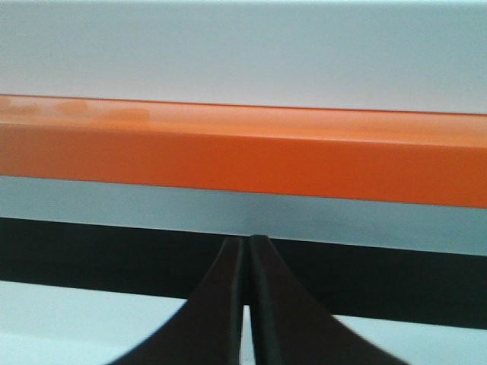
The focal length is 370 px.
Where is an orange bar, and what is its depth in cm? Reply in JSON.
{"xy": [386, 156], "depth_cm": 11.8}
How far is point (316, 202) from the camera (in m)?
0.152
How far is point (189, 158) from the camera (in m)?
0.127
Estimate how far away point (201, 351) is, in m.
0.060
